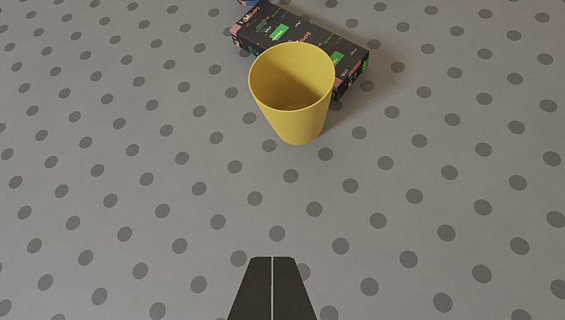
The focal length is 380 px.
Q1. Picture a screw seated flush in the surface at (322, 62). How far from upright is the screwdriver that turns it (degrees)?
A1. 83

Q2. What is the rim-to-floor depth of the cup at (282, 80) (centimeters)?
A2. 9.1

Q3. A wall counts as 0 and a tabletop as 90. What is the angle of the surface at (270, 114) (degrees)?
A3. 8

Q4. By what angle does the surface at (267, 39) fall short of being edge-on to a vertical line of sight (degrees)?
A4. 90

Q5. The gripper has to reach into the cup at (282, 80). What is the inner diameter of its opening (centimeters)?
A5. 8.4

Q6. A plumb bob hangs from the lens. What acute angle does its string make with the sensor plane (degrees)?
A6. 63

